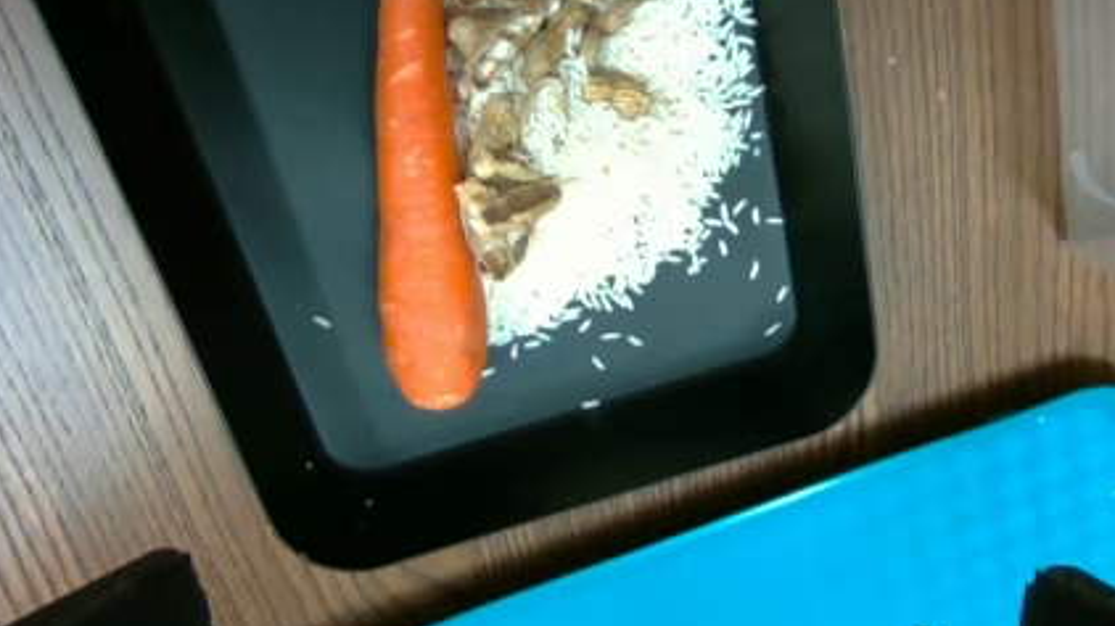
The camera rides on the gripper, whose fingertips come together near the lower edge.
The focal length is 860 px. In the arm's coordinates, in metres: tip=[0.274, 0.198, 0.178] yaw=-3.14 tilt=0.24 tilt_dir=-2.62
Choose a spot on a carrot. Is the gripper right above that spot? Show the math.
Carrot: at (429, 270)
Where the gripper would land: (493, 231)
Offset right in the image ≈ -0.018 m
Offset up in the image ≈ -0.011 m
Image right, in the arm's axes = (cos(yaw), sin(yaw)) = (cos(-3.14), sin(-3.14)) = (-1.000, -0.002)
Image up, in the arm's axes = (-sin(yaw), cos(yaw)) = (0.002, -1.000)
Move = offset right · image right + offset up · image up = -0.018 · (-1.000, -0.002) + (-0.011) · (0.002, -1.000) = (0.018, 0.011) m
Target = tip + move = (0.274, 0.198) + (0.018, 0.011) = (0.292, 0.209) m
Distance to move = √(0.018² + 0.011²) = 0.021 m
Lined up (within 0.02 m)? 0.021 ≥ 0.02, so no
